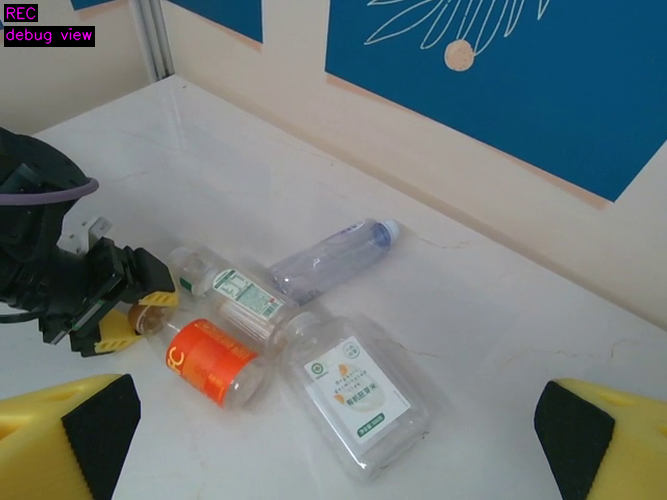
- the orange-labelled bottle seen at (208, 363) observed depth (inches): 14.4
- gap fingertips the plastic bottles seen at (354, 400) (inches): 11.5
